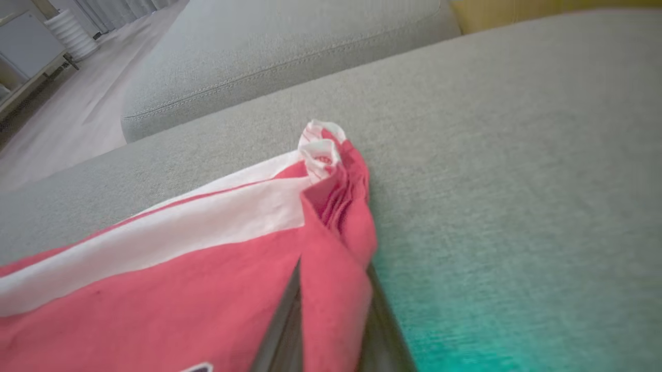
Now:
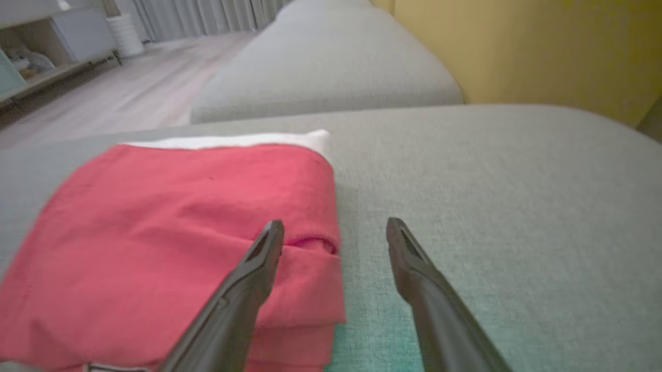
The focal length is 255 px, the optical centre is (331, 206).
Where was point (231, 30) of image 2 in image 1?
out of view
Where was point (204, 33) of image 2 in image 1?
[153, 8]
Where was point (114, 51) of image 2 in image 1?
[65, 56]
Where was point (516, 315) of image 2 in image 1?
out of view
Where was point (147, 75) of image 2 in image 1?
[105, 74]
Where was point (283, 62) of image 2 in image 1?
[214, 28]
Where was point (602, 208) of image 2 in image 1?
out of view
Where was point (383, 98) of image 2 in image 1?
[349, 48]
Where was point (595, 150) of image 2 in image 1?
out of view
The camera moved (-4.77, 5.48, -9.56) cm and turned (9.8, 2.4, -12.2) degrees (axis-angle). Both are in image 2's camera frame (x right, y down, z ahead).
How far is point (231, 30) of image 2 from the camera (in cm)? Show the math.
In image 1: out of view, so can't triangulate
Estimated depth ≈ 300.2 cm
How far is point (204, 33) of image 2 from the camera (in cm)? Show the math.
In image 1: (153, 8)
Lens distortion: too large to triangulate
Estimated depth ≈ 301.8 cm
